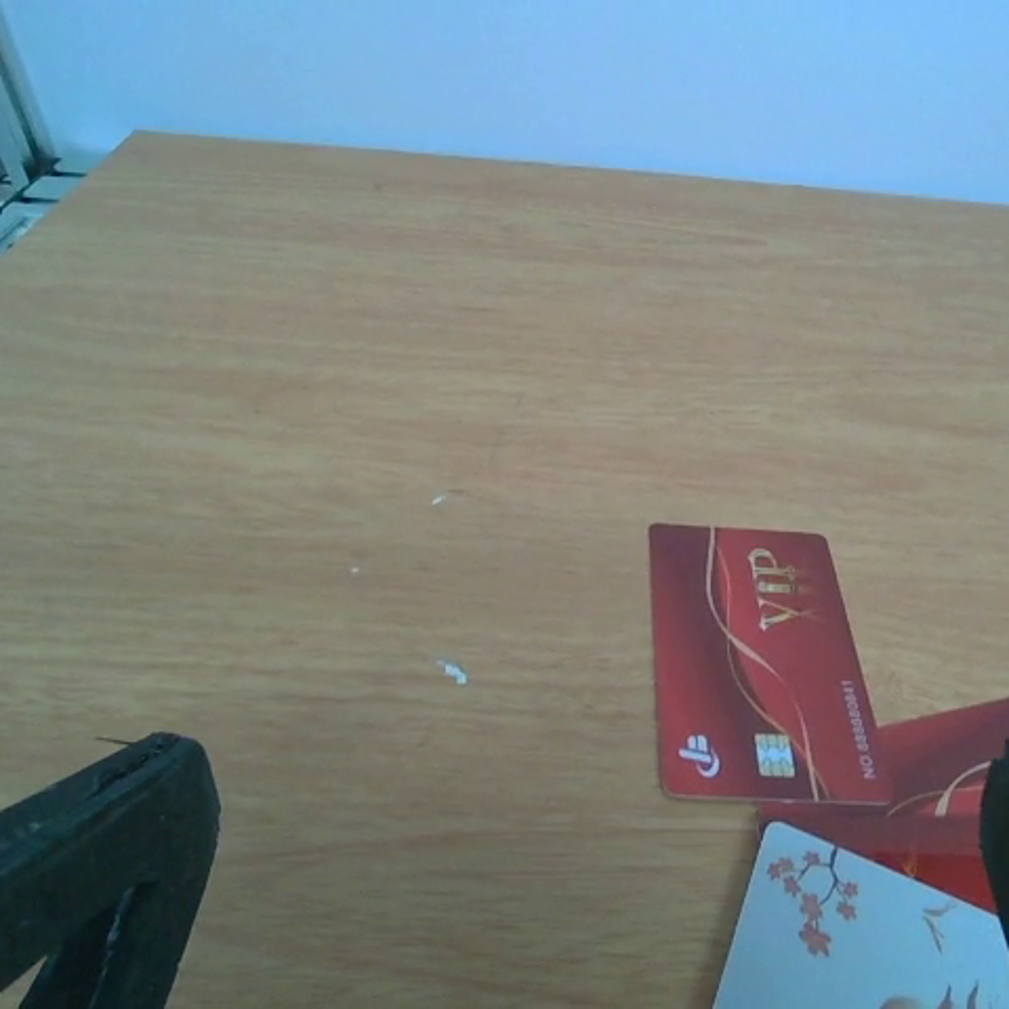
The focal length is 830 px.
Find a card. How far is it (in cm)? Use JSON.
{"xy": [762, 694], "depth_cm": 20.9}
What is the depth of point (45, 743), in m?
0.185
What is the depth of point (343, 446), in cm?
26.3
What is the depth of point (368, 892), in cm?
16.7
